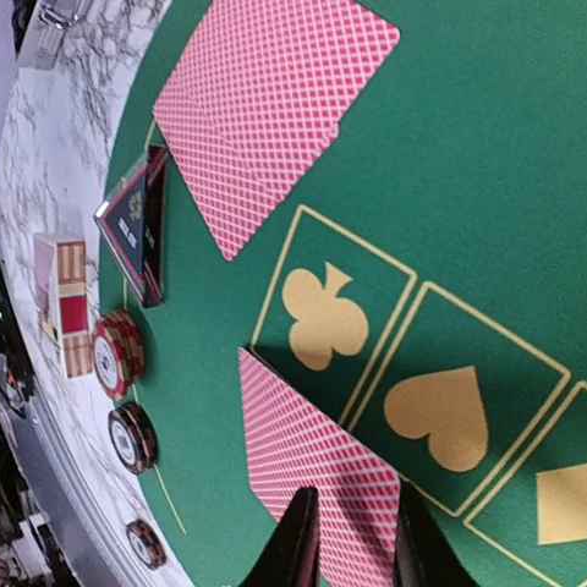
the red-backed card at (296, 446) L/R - Left.
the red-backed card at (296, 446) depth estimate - 124 millimetres.
